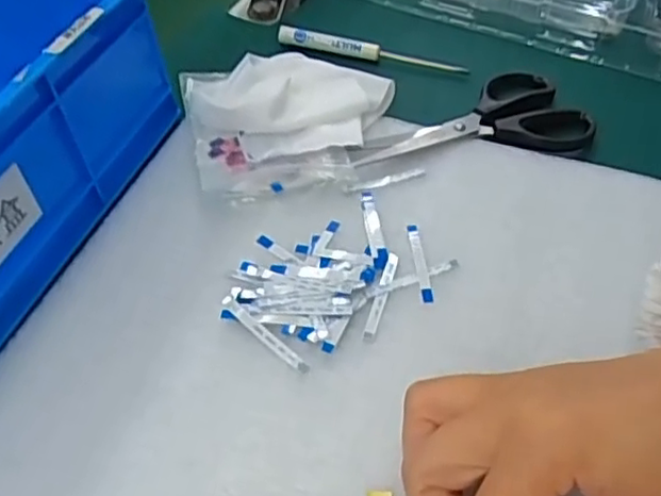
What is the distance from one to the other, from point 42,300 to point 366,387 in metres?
0.154

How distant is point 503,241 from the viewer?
0.354 meters

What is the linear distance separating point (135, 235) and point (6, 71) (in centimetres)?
16.3

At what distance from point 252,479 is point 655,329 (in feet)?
0.601

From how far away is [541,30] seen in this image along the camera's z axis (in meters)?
0.490

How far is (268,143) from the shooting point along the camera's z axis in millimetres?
396

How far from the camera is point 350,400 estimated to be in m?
0.297

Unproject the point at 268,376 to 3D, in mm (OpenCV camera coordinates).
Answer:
(-26, 56, 306)

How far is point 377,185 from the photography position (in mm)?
380

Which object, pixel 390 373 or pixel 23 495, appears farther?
pixel 390 373

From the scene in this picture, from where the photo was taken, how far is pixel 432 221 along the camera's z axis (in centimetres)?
36.2

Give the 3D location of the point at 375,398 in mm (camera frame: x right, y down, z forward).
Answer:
(20, 65, 298)

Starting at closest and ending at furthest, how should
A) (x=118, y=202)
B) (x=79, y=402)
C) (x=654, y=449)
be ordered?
(x=654, y=449), (x=79, y=402), (x=118, y=202)

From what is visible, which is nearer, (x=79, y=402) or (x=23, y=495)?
(x=23, y=495)

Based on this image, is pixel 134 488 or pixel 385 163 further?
pixel 385 163

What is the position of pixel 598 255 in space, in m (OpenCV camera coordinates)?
(0.139, 0.004, 0.345)

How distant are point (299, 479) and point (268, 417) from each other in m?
0.031

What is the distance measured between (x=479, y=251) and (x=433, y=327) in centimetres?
5.4

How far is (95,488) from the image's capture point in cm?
27.6

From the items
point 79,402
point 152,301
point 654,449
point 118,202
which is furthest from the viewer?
point 118,202

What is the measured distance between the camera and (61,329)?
1.064ft

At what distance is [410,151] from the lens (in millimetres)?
395
